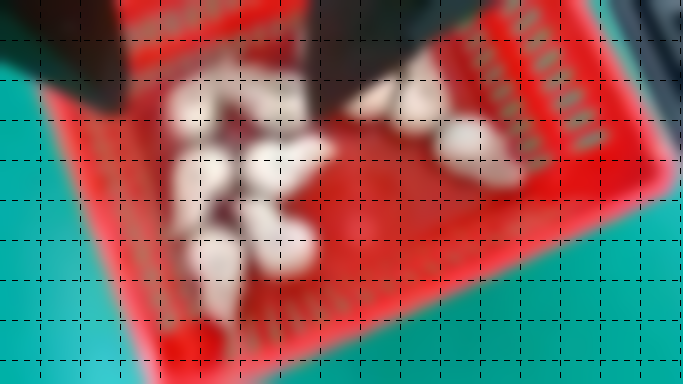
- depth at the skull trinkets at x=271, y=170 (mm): 168
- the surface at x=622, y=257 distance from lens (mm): 202
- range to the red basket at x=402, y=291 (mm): 137
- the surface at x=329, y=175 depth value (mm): 188
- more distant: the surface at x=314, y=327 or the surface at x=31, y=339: surface at x=31, y=339
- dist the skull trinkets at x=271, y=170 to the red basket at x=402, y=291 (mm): 56
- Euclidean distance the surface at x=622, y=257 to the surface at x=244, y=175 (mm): 132
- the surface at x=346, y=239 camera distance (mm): 186
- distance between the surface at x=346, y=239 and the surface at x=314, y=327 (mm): 55
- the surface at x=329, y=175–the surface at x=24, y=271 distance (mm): 107
